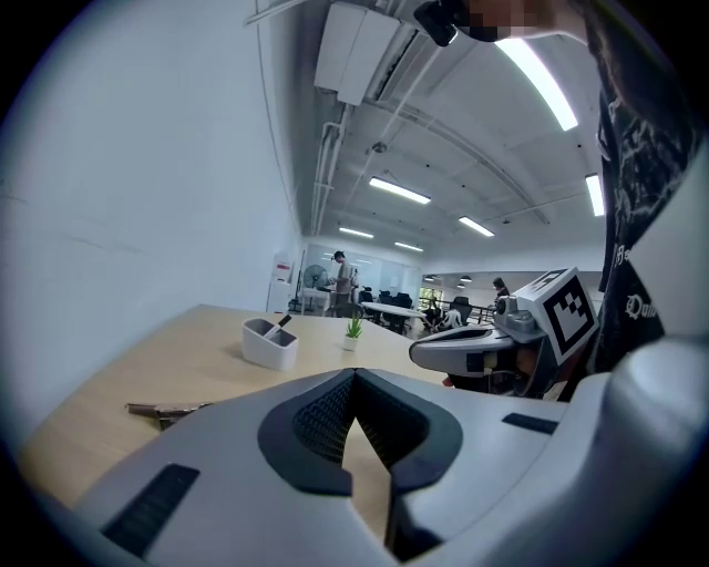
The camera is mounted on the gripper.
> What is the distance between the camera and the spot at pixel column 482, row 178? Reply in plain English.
Its depth is about 2.67 m.
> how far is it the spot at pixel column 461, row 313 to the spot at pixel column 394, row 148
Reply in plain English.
Best guess: 3.64 m.
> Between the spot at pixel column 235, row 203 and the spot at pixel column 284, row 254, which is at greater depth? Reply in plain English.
The spot at pixel column 284, row 254 is deeper.
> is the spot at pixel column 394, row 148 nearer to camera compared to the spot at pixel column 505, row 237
yes
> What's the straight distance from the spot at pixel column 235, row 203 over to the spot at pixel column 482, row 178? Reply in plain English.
roughly 4.29 m
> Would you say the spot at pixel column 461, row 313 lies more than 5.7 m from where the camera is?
no
